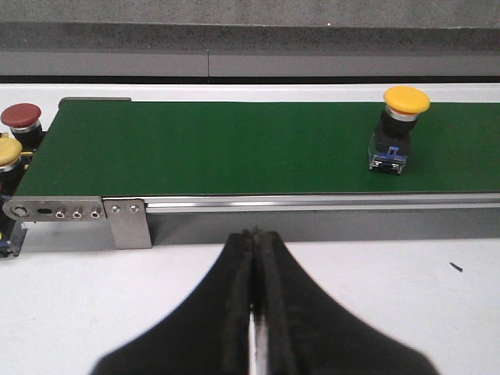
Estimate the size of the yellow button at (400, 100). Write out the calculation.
Actual size ≈ 3.7 cm
Edge pixels: (385, 100), (429, 100)
Size in pixels = 429 − 385 = 44 px
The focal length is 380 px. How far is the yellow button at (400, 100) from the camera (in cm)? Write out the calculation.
Distance = focal length × actual size ÷ size in pixels = 380 × 3.7 ÷ 44 = 32.0 cm
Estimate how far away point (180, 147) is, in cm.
38.4
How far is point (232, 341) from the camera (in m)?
0.06
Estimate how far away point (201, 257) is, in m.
0.37
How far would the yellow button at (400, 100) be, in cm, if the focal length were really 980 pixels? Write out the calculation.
Distance = focal length × actual size ÷ size in pixels = 980 × 3.7 ÷ 44 = 82.4 cm
